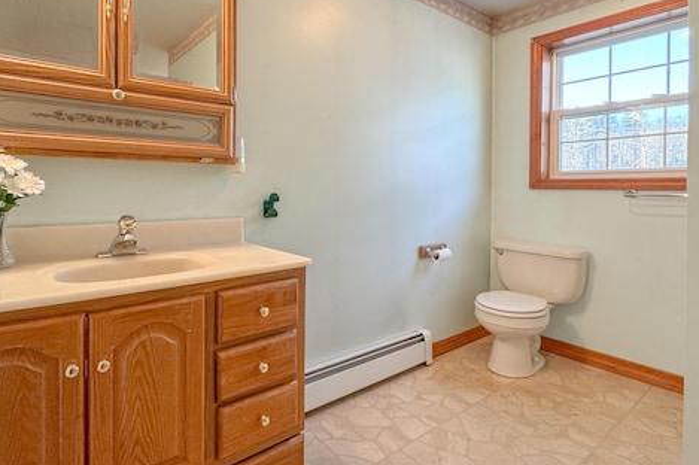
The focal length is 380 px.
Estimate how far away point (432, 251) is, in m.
2.412
